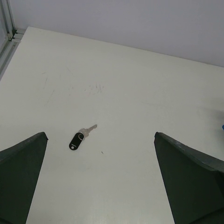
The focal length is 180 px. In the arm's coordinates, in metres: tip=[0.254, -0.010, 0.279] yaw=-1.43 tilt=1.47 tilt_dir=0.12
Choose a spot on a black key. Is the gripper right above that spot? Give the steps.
Black key: at (76, 140)
Spot straight below the gripper: (77, 195)
Offset right in the picture ≈ -0.011 m
Offset up in the picture ≈ 0.121 m
Picture right, in the arm's axes = (cos(yaw), sin(yaw)) = (cos(-1.43), sin(-1.43)) = (0.140, -0.990)
Picture up, in the arm's axes = (-sin(yaw), cos(yaw)) = (0.990, 0.140)
Move = offset right · picture right + offset up · picture up = -0.011 · (0.140, -0.990) + 0.121 · (0.990, 0.140) = (0.118, 0.028) m
Goal = tip + move = (0.254, -0.010) + (0.118, 0.028) = (0.372, 0.018) m
Distance to move = √(0.118² + 0.028²) = 0.121 m
Lined up (within 0.02 m)? 0.121 ≥ 0.02, so no
